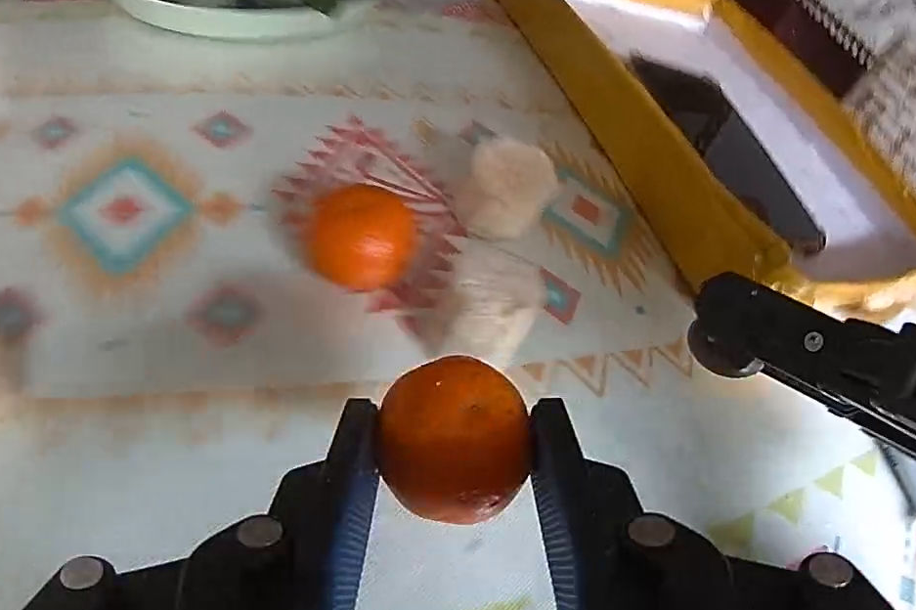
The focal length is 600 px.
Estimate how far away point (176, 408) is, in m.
0.147
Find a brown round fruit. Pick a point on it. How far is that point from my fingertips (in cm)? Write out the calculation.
Where the fingertips would meet: at (454, 416), depth ≈ 13.1 cm
Brown round fruit: at (455, 445), depth ≈ 10.8 cm
Ahead = object depth − fingertip depth = 10.8 − 13.1 = -2.3 cm
Right of the fingertips ≈ 0.0 cm
Down from the fingertips ≈ 0.0 cm
Straight-line distance = √(ahead² + right² + down²) = √((-2.3)² + 0.0² + 0.0²) = 2.3 cm
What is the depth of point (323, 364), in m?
0.171
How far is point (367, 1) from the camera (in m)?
0.287
